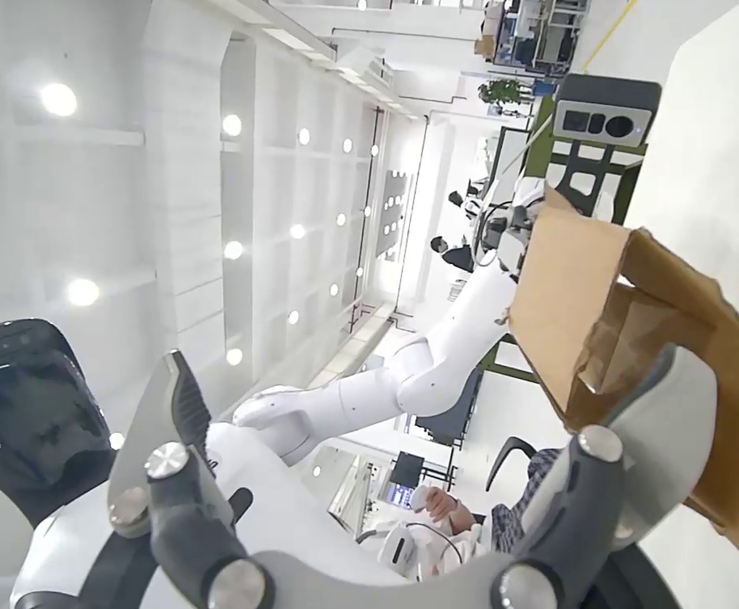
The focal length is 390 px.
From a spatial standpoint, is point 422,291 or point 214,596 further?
point 422,291

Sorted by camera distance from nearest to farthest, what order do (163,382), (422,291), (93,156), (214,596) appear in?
(214,596) → (163,382) → (93,156) → (422,291)

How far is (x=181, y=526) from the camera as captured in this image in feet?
0.22

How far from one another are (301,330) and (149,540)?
6516 mm

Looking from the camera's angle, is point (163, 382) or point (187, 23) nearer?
point (163, 382)

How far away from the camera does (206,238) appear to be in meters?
4.79

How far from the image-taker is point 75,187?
3.79 metres

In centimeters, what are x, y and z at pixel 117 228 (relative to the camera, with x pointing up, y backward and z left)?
(77.5, -416.2, 258.5)

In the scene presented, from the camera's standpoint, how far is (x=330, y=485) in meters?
5.62

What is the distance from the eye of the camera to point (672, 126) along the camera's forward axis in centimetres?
49.4

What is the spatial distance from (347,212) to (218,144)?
96.99 inches

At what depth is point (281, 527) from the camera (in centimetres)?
43.7

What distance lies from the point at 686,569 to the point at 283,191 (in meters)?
5.73

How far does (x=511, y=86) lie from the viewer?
4.31 m

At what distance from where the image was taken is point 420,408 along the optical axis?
57.5 centimetres

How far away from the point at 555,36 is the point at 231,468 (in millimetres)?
4945

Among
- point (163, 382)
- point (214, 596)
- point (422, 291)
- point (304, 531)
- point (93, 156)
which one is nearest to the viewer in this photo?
point (214, 596)

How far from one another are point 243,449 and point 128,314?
452.3 centimetres

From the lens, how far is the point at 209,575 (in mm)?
61

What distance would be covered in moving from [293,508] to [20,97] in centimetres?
444.9

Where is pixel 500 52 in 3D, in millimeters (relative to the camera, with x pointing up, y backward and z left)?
(2752, -4129, -1420)

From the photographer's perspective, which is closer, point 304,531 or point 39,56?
point 304,531

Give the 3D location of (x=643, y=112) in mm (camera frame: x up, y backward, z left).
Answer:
(128, -239, -181)
